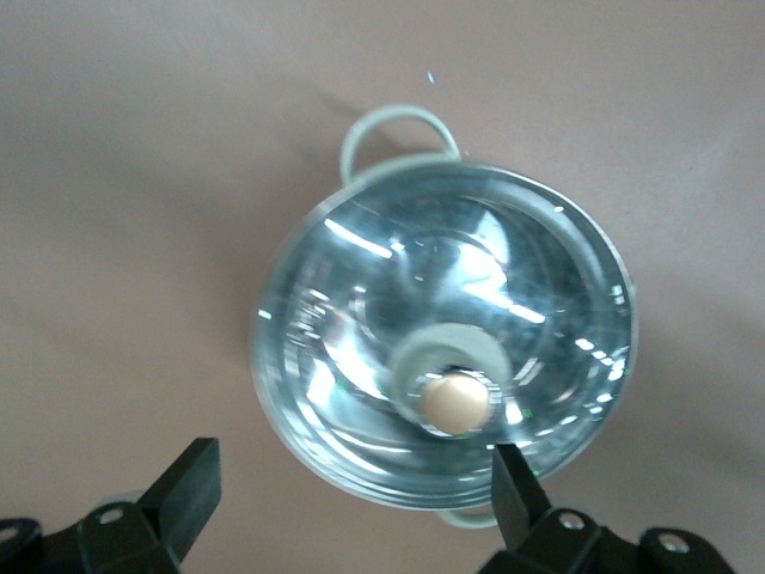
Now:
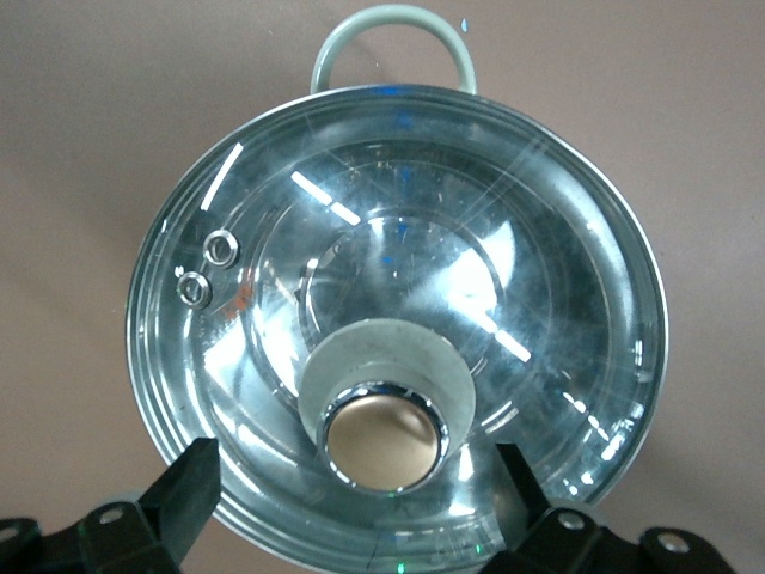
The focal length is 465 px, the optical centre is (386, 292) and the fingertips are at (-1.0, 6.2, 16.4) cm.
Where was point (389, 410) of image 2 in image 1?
[455, 386]
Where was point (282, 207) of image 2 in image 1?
[333, 254]
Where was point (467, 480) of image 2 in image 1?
[514, 422]
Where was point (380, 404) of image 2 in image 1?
[446, 380]
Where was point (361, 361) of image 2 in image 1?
[427, 356]
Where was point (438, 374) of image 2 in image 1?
[479, 352]
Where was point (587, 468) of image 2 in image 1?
[600, 391]
